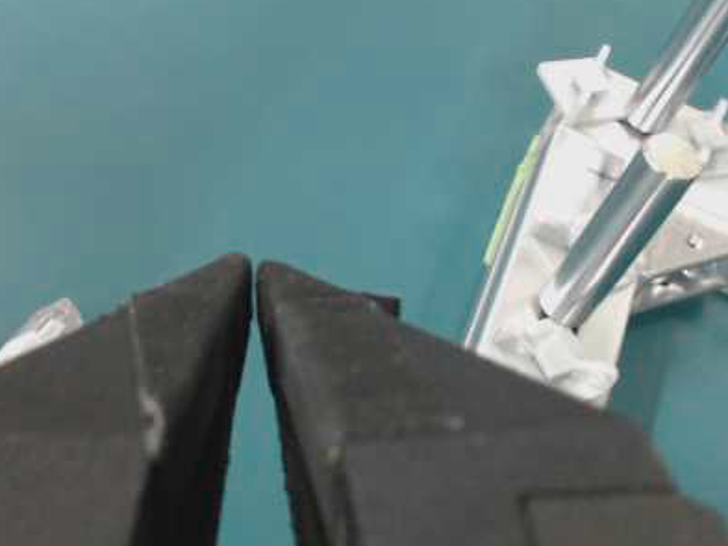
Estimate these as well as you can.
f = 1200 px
What distance is the point at column 645, row 324 from the camera at in m?
0.311 metres.
Which is closest to the camera between the point at column 75, row 533 and the point at column 313, row 198?
The point at column 75, row 533.
Which object lies further away from the lens, the point at column 612, row 441 or the point at column 180, row 182?
The point at column 180, row 182.
depth of the point at column 263, row 102
Use m.
0.328 metres.
What's the depth to the point at column 452, row 260 in m?
0.310 metres.
